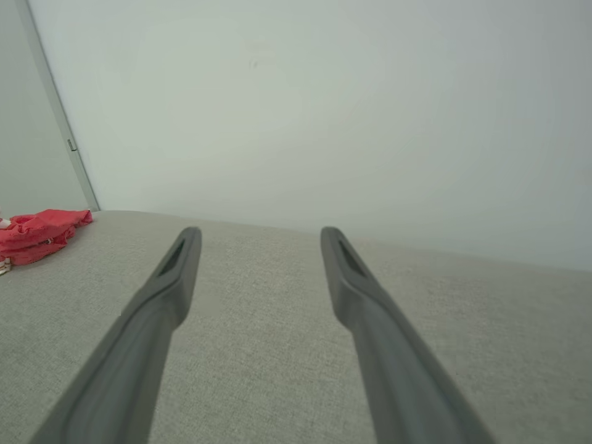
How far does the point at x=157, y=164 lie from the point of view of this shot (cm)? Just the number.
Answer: 76.5
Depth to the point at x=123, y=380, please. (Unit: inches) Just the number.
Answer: 2.2
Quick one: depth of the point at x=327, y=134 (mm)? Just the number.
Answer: 577
